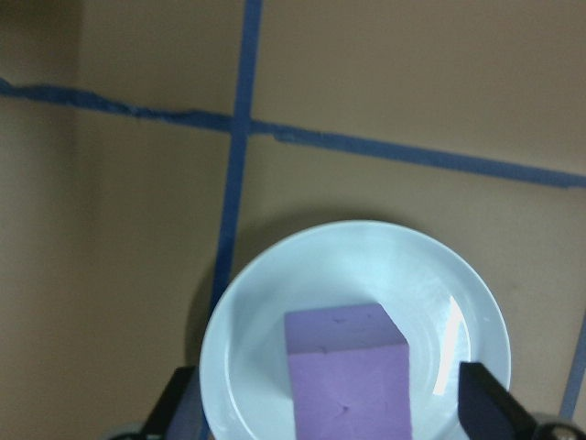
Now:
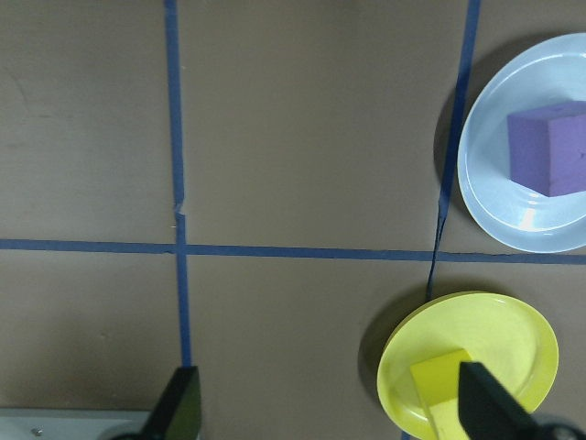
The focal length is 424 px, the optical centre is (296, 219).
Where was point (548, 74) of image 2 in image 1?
[340, 265]
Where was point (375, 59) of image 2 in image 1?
[105, 219]
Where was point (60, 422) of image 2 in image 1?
out of view
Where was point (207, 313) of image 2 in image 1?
out of view
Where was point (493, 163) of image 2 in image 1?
[270, 375]
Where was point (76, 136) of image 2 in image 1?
out of view
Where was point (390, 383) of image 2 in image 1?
out of view
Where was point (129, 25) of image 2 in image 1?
out of view
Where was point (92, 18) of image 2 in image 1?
out of view
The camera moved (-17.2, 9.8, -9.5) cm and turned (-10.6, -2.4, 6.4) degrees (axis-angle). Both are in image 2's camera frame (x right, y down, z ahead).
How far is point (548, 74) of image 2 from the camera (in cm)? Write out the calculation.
Match in image 1: (340, 265)
Lens distortion: small
Without the rotation = (340, 265) rotated by (10.6, 2.4, -6.4) degrees = (358, 180)
Shift in x = 358 - 548 = -190 px
Pixels from centre = 358 - 296 = 62 px
Depth = (focal length * move right - pixels from centre * move ahead) / shift = (424 * (-17.2) - 62 * (-9.5)) / (-190) = (-7292.8 - (-589)) / (-190) = -6703.8 / (-190) = 35.3 cm
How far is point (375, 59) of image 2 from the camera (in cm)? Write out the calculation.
Match in image 1: (105, 219)
Lens distortion: small
Without the rotation = (105, 219) rotated by (10.6, 2.4, -6.4) degrees = (121, 161)
Shift in x = 121 - 375 = -254 px
Pixels from centre = 121 - 296 = -175 px
Depth = (focal length * move right - pixels from centre * move ahead) / shift = (424 * (-17.2) - (-175) * (-9.5)) / (-254) = (-7292.8 - 1662.5) / (-254) = -8955.3 / (-254) = 35.3 cm
